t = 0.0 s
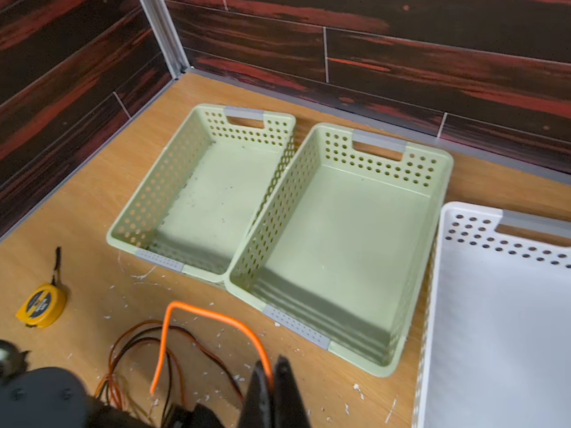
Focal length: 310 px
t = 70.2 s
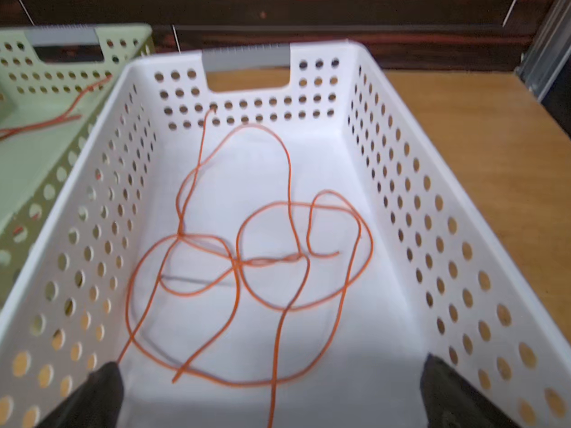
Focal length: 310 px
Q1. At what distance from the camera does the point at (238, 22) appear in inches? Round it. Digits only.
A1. 16

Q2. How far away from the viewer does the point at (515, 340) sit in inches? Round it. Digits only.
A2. 5

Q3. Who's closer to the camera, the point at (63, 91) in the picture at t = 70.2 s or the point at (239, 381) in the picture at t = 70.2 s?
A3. point at (239, 381) in the picture at t = 70.2 s

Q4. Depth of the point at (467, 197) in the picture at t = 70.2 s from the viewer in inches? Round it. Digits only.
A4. 6

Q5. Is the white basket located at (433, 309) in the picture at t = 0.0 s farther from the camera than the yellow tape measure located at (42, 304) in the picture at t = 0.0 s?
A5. No

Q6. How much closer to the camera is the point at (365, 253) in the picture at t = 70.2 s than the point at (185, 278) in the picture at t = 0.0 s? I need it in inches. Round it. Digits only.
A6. 10

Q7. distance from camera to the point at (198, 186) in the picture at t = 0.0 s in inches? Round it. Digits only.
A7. 22

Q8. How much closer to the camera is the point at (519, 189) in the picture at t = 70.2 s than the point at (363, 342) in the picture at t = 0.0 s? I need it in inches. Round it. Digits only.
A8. 5

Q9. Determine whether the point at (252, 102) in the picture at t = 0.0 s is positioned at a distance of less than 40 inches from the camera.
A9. Yes

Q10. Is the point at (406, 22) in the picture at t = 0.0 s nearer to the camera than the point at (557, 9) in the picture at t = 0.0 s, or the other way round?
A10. point at (557, 9) in the picture at t = 0.0 s

